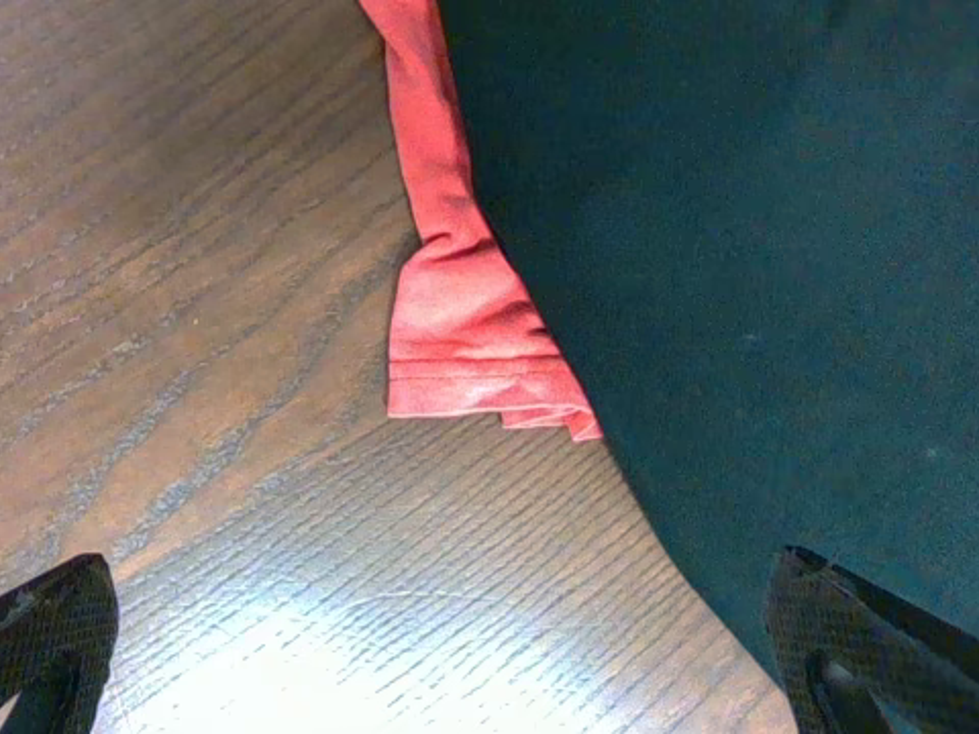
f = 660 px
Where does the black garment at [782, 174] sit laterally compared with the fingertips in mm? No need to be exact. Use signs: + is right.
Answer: 125
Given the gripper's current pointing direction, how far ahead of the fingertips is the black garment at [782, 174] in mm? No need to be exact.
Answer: 176
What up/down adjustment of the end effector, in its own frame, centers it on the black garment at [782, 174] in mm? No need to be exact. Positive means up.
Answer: 35
